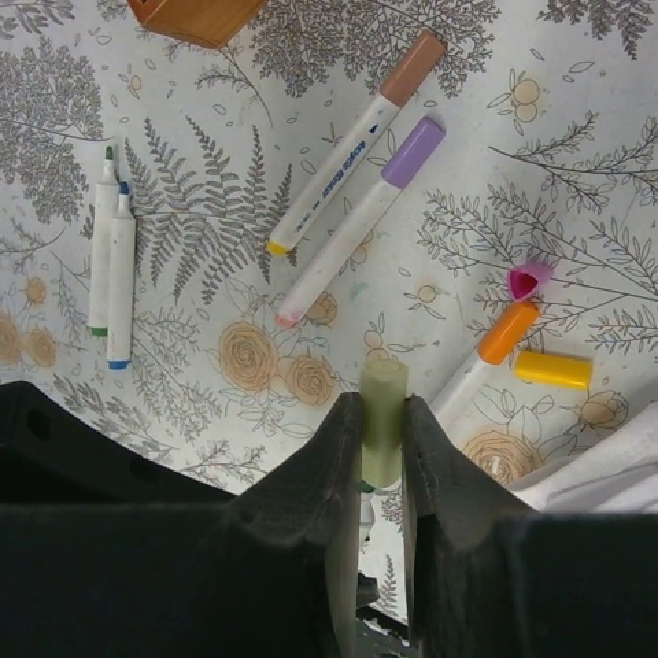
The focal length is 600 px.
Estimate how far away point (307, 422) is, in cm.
31.7
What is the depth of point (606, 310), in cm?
24.1
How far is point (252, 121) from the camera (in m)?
0.29
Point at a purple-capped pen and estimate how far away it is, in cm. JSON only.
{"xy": [422, 140], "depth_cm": 25.1}
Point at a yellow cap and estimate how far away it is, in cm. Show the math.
Location: (544, 369)
Opposite edges: (516, 363), (590, 376)
Size in the image = √((590 - 516)² + (376 - 363)²) = 75 px
Physical size ≈ 3.0 cm
Depth = focal length × physical size / size in the image = 600 × 3.0 / 75 = 24.0 cm
